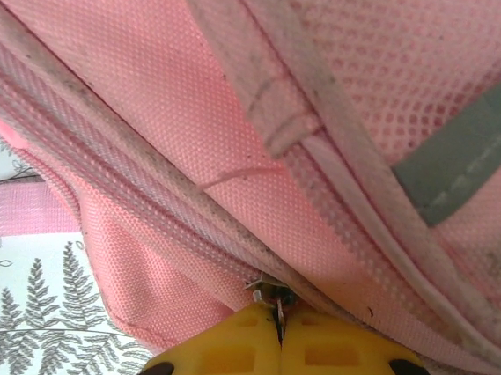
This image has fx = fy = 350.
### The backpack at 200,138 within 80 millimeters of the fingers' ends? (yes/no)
Yes.

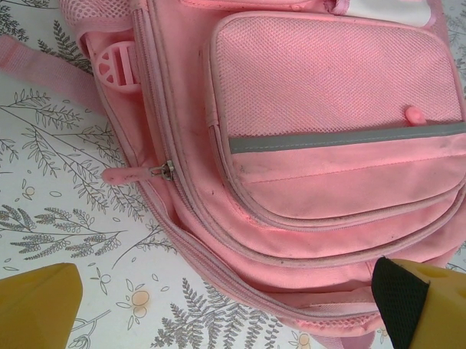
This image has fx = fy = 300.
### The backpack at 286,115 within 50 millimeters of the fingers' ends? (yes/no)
No.

